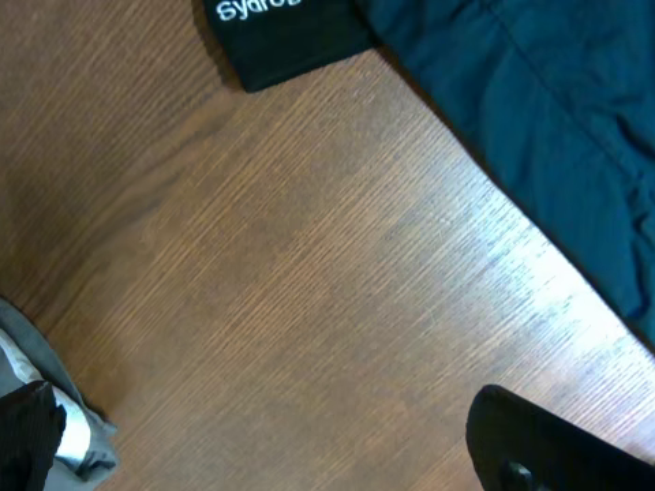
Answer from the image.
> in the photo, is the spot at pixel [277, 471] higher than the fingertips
No
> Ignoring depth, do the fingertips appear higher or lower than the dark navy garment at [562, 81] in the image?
Lower
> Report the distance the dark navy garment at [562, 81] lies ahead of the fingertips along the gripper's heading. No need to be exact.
6 inches
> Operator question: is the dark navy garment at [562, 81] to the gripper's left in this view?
No
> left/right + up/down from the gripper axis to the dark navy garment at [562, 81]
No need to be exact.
6 inches right; 2 inches up
